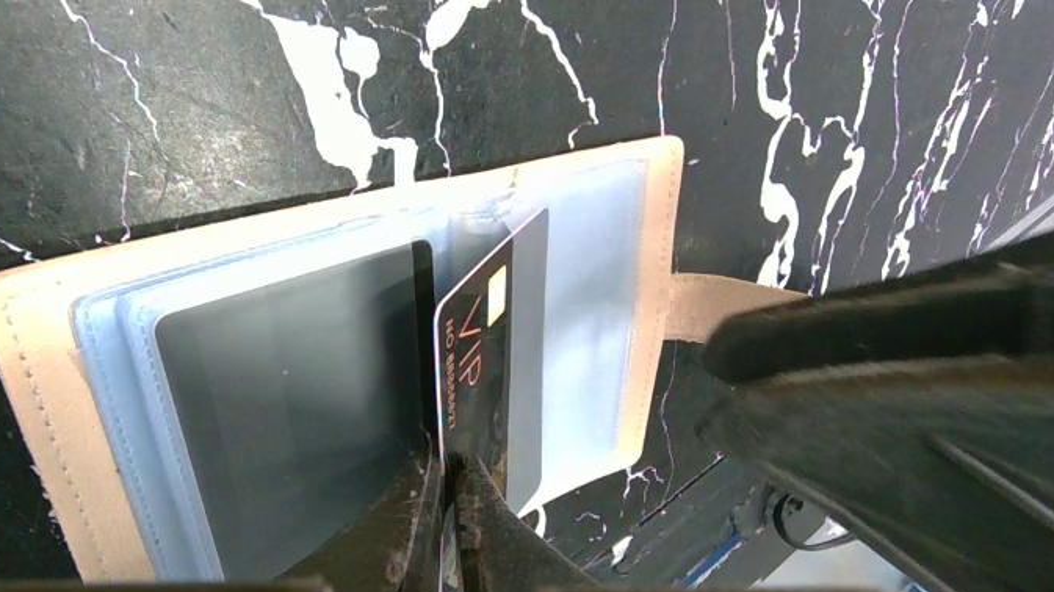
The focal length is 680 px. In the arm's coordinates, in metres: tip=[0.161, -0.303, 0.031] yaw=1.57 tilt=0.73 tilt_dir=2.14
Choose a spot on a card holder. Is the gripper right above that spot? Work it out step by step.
Card holder: at (39, 392)
Spot straight below the gripper: (423, 445)
Error right in the picture ~ -0.069 m
Error up in the picture ~ 0.037 m
Picture right, in the arm's axes = (cos(yaw), sin(yaw)) = (cos(1.57), sin(1.57)) = (0.001, 1.000)
Picture up, in the arm's axes = (-sin(yaw), cos(yaw)) = (-1.000, 0.001)
Move = error right * picture right + error up * picture up = -0.069 * (0.001, 1.000) + 0.037 * (-1.000, 0.001) = (-0.037, -0.069) m
Goal = tip + move = (0.161, -0.303) + (-0.037, -0.069) = (0.124, -0.372) m
Distance to move = sqrt((-0.037)**2 + (-0.069)**2) = 0.078 m
Lined up (within 0.02 m)? 0.078 >= 0.02, so no
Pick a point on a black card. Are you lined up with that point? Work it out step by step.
Black card: at (494, 353)
Spot straight below the gripper: (423, 445)
Error right in the picture ~ 0.014 m
Error up in the picture ~ 0.022 m
Picture right, in the arm's axes = (cos(yaw), sin(yaw)) = (cos(1.57), sin(1.57)) = (0.001, 1.000)
Picture up, in the arm's axes = (-sin(yaw), cos(yaw)) = (-1.000, 0.001)
Move = error right * picture right + error up * picture up = 0.014 * (0.001, 1.000) + 0.022 * (-1.000, 0.001) = (-0.022, 0.014) m
Goal = tip + move = (0.161, -0.303) + (-0.022, 0.014) = (0.139, -0.289) m
Distance to move = sqrt((-0.022)**2 + 0.014**2) = 0.026 m
Lined up (within 0.02 m)? 0.026 >= 0.02, so no
